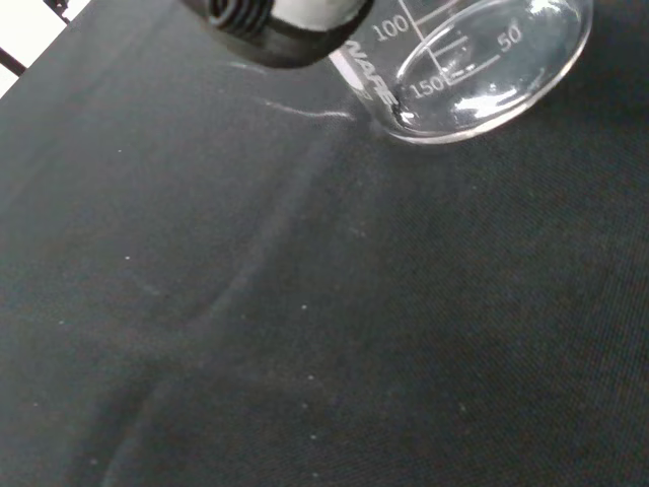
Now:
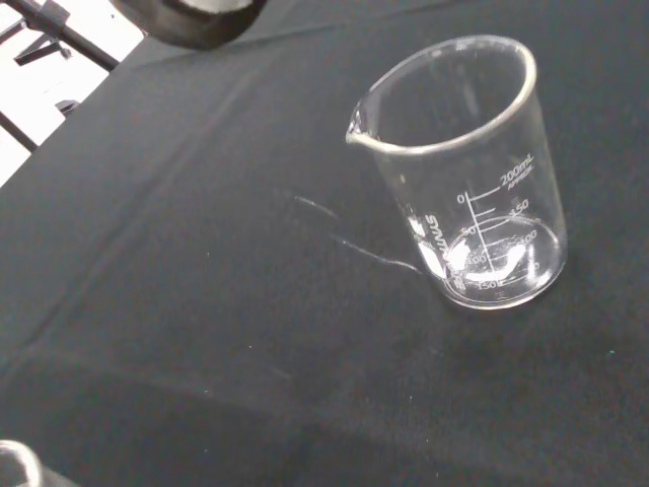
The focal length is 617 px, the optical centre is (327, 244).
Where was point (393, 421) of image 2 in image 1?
[274, 346]
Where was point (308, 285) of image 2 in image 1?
[214, 167]
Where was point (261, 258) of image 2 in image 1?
[172, 144]
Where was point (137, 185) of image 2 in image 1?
[80, 93]
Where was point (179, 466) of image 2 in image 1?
[8, 427]
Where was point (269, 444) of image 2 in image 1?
[109, 393]
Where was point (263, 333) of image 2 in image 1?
[146, 237]
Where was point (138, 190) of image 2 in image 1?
[79, 98]
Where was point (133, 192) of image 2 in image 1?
[75, 101]
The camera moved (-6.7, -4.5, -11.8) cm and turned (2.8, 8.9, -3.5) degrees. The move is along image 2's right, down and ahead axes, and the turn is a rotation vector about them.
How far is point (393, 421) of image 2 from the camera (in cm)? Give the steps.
Match in image 1: (274, 346)
Lens distortion: small
Without the rotation = (274, 346) rotated by (-2.8, -8.9, 3.5) degrees = (167, 374)
Parallax in x = 167 - 393 = -226 px
Pixels from centre = 167 - 327 = -160 px
Depth = (focal length · move right - pixels from centre · move ahead) / parallax = (617 · (-6.7) - (-160) · (-11.8)) / (-226) = (-4133.9 - 1888) / (-226) = -6021.9 / (-226) = 26.6 cm
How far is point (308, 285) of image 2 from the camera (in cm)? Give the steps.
Match in image 1: (214, 167)
Lens distortion: small
Without the rotation = (214, 167) rotated by (-2.8, -8.9, 3.5) degrees = (116, 185)
Parallax in x = 116 - 308 = -192 px
Pixels from centre = 116 - 327 = -211 px
Depth = (focal length · move right - pixels from centre · move ahead) / parallax = (617 · (-6.7) - (-211) · (-11.8)) / (-192) = (-4133.9 - 2489.8) / (-192) = -6623.7 / (-192) = 34.5 cm
